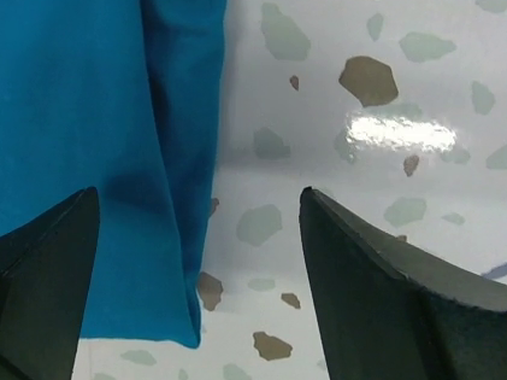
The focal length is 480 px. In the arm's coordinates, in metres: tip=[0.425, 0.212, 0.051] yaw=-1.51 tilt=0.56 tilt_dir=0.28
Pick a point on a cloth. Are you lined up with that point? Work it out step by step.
Cloth: pixel (17, 3)
Where the gripper would land: (207, 172)
Error right in the picture ≈ -0.063 m
Error up in the picture ≈ 0.058 m
Picture right, in the arm's axes = (cos(yaw), sin(yaw)) = (cos(-1.51), sin(-1.51)) = (0.061, -0.998)
Picture up, in the arm's axes = (-sin(yaw), cos(yaw)) = (0.998, 0.061)
Move = error right * picture right + error up * picture up = -0.063 * (0.061, -0.998) + 0.058 * (0.998, 0.061) = (0.054, 0.066) m
Target = tip + move = (0.425, 0.212) + (0.054, 0.066) = (0.479, 0.278) m
Length of the move = sqrt(0.054^2 + 0.066^2) = 0.085 m
Lined up (within 0.02 m)? 0.085 >= 0.02, so no
